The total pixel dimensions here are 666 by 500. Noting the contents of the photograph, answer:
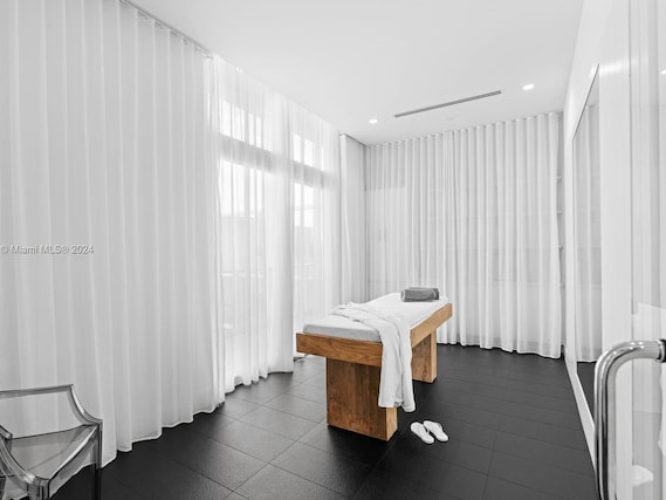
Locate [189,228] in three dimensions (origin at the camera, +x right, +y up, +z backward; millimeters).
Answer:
(-1103, 161, -2757)

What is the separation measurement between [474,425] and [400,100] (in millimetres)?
3109

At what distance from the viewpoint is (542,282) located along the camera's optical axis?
4.37 metres

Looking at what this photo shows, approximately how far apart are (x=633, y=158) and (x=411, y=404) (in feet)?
5.98

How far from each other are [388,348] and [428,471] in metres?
0.70

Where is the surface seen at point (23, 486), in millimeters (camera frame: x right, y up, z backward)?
(-1061, -810, -1216)

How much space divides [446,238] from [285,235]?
2.28 metres

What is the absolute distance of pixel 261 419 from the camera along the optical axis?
107 inches

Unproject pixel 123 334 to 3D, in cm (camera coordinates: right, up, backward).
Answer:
(-133, -53, -227)

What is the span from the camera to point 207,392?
284cm

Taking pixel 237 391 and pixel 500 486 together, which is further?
pixel 237 391

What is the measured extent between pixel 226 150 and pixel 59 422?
7.47 feet

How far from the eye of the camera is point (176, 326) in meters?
2.65

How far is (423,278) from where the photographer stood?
5.08m

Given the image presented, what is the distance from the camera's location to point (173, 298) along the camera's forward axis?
2.63 meters

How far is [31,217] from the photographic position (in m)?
1.89

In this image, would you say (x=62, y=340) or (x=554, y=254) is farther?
(x=554, y=254)

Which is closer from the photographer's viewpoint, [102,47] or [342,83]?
[102,47]

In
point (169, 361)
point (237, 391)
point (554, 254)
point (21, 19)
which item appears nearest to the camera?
point (21, 19)

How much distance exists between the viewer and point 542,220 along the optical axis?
439 cm

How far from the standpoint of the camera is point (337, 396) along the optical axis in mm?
2609

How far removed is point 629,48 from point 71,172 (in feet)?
8.65

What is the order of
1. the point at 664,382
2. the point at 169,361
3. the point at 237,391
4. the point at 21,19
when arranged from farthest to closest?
the point at 237,391, the point at 169,361, the point at 21,19, the point at 664,382
